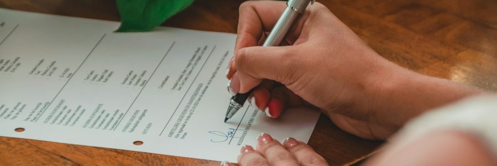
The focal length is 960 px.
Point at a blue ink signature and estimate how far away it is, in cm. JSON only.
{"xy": [223, 135], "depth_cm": 61.1}
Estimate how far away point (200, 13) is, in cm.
74.9
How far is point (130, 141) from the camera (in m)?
0.60
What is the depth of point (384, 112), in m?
0.59
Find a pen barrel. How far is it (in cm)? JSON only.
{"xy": [281, 27], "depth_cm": 61.8}
